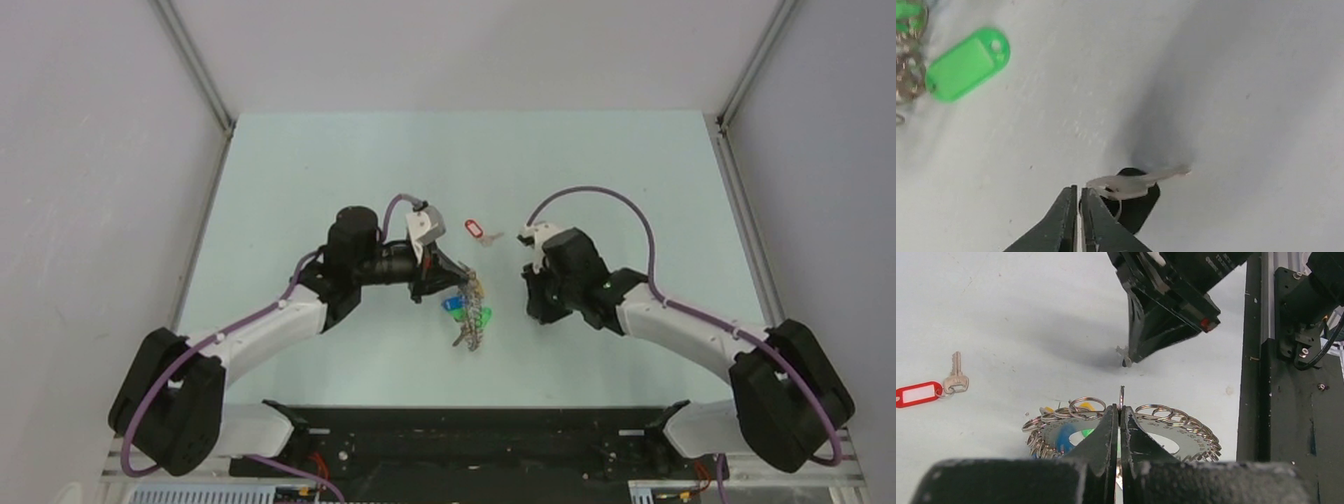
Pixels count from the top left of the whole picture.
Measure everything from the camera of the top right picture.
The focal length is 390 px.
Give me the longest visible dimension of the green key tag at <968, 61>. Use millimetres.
50 mm
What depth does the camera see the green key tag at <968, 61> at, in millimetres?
196 mm
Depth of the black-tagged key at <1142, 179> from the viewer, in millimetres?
189 mm
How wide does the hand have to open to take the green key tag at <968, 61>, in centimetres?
2.2 cm
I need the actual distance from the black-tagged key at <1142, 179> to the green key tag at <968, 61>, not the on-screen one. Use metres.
0.104 m
